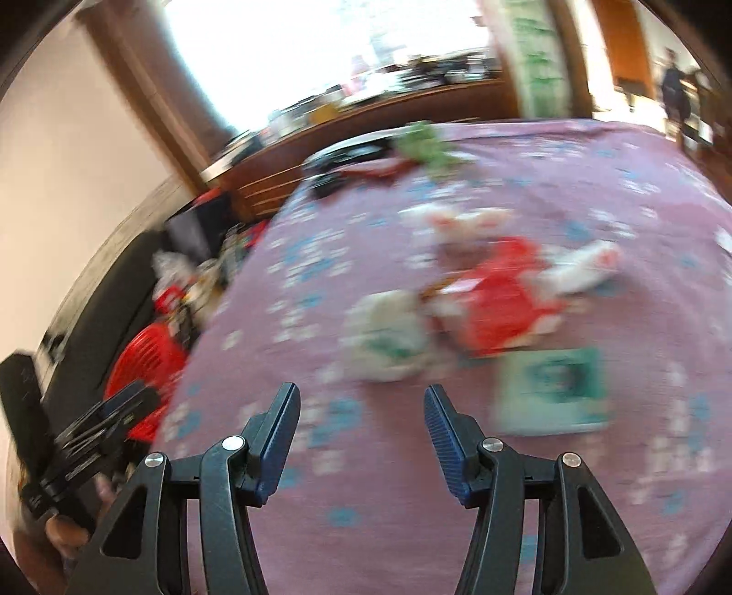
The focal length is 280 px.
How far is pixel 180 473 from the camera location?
62 millimetres

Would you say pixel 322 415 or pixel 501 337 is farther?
pixel 322 415

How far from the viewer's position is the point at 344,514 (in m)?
0.16

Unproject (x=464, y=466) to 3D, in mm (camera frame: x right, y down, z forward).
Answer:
(30, 43, 68)

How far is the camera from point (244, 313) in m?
0.35

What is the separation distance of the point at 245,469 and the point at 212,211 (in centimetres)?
127.5

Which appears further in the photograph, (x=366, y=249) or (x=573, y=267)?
(x=366, y=249)

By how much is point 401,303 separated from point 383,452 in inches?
4.19

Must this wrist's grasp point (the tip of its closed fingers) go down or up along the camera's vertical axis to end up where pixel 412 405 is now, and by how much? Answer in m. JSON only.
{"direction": "down", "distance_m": 0.028}

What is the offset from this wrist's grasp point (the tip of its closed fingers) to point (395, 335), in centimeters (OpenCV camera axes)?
(2.3, -2.3, 6.5)

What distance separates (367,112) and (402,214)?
543 millimetres

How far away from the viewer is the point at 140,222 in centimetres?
112.2

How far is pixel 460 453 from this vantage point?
7.2cm

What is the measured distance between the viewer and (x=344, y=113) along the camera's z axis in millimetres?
683

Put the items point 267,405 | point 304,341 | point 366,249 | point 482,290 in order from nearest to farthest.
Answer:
point 482,290 → point 267,405 → point 304,341 → point 366,249

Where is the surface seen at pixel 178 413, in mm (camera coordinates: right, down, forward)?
(-227, 122, 280)

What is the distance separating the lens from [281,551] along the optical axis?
151 millimetres

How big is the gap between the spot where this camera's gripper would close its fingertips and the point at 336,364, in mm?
118

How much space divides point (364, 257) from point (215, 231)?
1066 millimetres

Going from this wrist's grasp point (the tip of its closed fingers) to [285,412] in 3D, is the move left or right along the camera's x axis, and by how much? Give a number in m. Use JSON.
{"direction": "left", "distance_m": 0.028}

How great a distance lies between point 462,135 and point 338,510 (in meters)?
0.60

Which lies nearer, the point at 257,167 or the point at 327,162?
the point at 327,162

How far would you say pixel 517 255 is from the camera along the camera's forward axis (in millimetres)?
163

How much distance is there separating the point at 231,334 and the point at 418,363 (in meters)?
0.24

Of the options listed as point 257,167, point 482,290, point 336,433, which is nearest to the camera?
point 482,290

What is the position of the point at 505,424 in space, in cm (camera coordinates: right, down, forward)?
(8.7, 6.5, 14.4)

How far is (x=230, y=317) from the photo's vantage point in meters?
0.36
